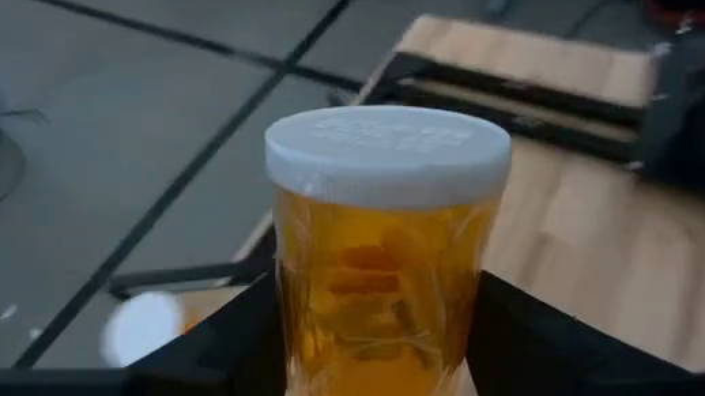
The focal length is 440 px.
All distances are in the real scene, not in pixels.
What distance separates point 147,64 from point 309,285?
2590 mm

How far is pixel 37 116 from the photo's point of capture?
221.8 centimetres

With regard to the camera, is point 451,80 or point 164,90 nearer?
point 451,80

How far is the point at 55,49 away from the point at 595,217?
9.985 ft

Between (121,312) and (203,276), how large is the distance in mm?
57

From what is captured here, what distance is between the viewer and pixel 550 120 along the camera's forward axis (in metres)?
0.545

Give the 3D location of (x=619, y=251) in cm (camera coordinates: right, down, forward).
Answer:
(26.6, 5.3, 44.2)

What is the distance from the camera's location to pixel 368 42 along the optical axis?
6.972 ft

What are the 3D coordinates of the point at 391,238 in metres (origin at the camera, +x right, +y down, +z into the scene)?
(0.006, 0.007, 0.070)

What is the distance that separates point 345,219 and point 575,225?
1.512ft

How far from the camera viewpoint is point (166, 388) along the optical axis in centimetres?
4.1

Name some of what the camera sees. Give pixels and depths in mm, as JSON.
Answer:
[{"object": "white cap", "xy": [388, 158], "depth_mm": 69}]

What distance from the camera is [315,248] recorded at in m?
0.074

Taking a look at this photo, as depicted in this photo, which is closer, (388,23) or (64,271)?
(64,271)

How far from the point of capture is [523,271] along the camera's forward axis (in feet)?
1.467

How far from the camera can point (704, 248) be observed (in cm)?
42.8

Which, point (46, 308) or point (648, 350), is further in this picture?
point (46, 308)

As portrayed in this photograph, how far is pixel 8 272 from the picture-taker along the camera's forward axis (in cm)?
165.5
